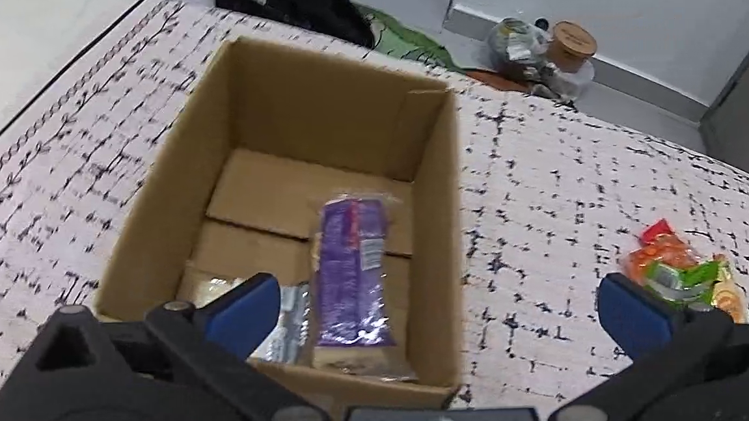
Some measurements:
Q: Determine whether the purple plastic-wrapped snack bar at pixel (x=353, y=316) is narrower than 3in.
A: Yes
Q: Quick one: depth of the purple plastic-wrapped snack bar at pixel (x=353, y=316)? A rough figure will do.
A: 25cm
